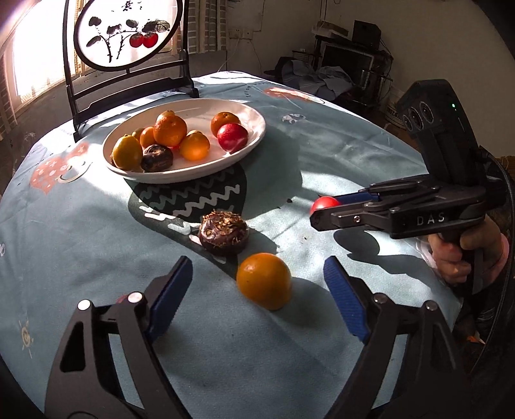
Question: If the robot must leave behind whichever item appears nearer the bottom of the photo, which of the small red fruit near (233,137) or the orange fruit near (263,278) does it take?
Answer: the small red fruit

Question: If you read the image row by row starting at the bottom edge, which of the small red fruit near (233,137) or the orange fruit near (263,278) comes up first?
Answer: the orange fruit

